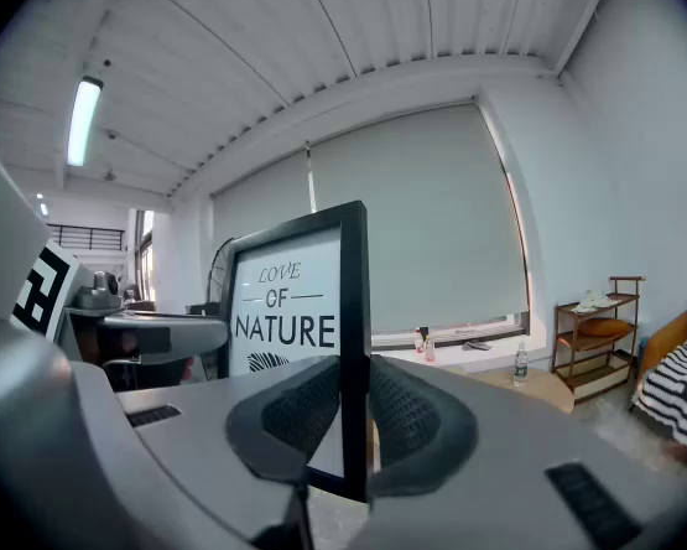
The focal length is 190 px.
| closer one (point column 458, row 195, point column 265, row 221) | point column 458, row 195 |
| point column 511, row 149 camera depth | 1.08 m |
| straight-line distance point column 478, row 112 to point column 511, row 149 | 0.64 m |
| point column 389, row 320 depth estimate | 1.76 m |
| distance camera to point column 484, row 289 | 1.44 m |
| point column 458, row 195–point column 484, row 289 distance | 0.89 m |
